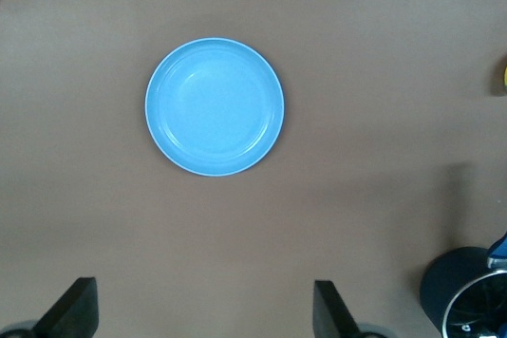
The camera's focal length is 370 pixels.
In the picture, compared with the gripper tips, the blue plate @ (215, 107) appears higher.
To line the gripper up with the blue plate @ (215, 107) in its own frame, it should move 1.2 centimetres to the left and 8.5 centimetres up.
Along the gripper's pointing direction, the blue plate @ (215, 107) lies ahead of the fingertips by 39.5 centimetres.
